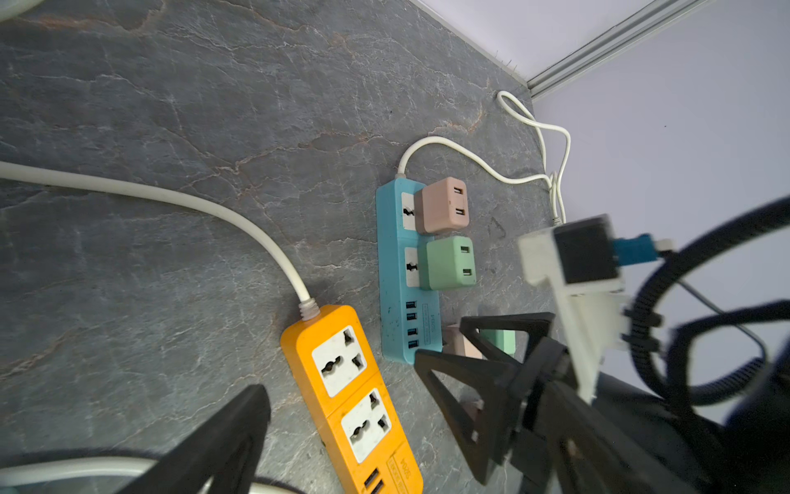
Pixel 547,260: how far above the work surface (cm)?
15 cm
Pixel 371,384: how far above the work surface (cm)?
3 cm
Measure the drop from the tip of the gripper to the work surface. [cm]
14 cm
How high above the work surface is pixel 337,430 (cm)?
3 cm
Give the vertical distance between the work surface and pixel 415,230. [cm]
3 cm
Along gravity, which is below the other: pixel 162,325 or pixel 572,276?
pixel 162,325
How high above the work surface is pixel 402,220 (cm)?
3 cm
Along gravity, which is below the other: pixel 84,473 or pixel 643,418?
pixel 84,473
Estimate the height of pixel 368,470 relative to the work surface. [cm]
3 cm
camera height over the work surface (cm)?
22 cm
